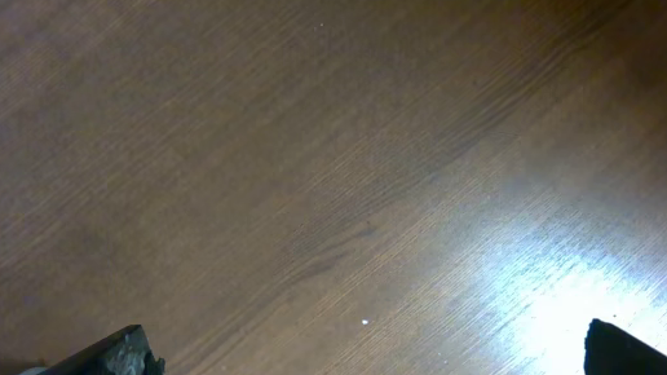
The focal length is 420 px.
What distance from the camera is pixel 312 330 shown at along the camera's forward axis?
1.236ft

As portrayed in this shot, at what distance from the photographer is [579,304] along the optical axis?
0.391 m

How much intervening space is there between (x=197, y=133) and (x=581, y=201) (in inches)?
14.23

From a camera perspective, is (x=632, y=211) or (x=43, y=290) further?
(x=632, y=211)

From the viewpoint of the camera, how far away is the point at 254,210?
0.373 meters

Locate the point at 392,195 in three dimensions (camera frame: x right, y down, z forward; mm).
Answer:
(54, 8, 380)

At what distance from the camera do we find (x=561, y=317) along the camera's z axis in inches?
15.37

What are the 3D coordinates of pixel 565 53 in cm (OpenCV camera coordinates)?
(22.1, -12.7, 38.9)

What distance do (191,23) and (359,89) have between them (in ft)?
0.513

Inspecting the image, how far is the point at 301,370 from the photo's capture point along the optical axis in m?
0.376

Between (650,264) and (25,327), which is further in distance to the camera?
(650,264)

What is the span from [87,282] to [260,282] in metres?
0.147

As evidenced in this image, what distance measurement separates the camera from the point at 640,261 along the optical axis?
15.54 inches

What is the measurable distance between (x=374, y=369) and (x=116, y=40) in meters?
0.368

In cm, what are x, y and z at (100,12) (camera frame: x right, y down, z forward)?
(-19.8, -14.9, 36.7)

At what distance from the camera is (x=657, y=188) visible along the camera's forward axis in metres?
0.395

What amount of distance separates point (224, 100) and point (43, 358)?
0.887ft

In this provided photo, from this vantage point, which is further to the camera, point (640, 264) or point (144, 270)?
point (640, 264)

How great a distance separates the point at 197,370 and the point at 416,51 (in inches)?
13.66

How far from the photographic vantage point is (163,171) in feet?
1.210

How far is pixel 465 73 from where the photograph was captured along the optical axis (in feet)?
1.260
